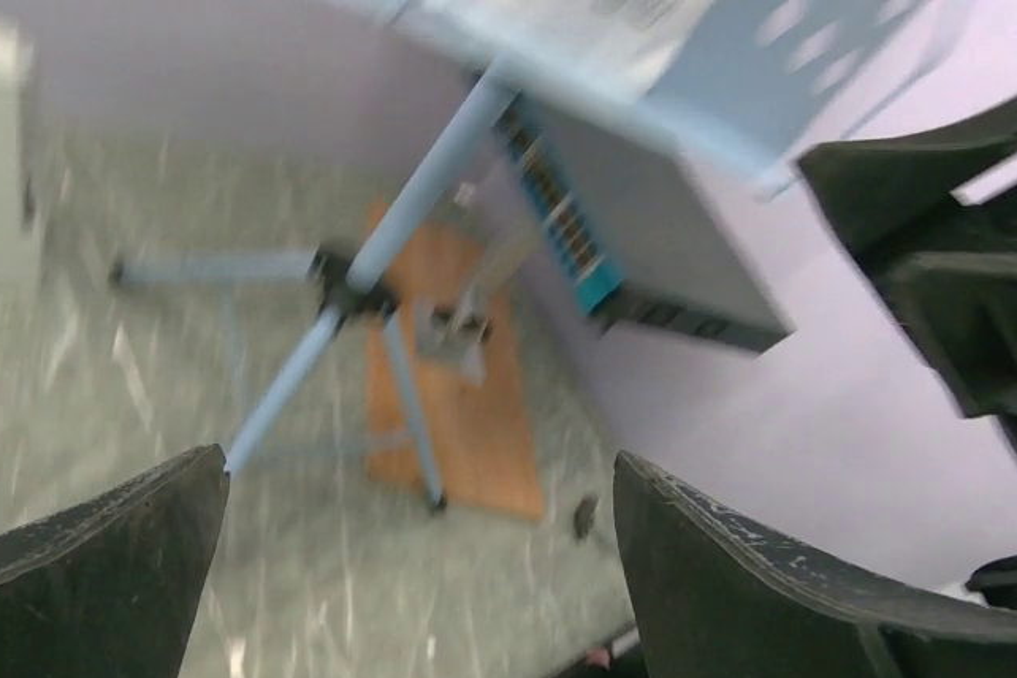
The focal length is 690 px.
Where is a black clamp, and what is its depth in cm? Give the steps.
Position in the image: (374, 301)
Opposite edges: (314, 260), (377, 317)
Size in pixels = sqrt((377 - 314)^2 + (317 - 260)^2) = 85 px
Real size ≈ 5.4 cm
Distance from the camera = focal length * real size / size in pixels = 690 * 5.4 / 85 = 43.8 cm
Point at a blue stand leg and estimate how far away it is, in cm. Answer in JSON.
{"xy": [490, 95], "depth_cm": 34.0}
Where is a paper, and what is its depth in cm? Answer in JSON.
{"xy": [617, 38], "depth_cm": 25.8}
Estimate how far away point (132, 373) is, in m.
0.596
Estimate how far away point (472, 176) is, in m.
1.126
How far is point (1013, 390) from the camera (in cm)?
25.8
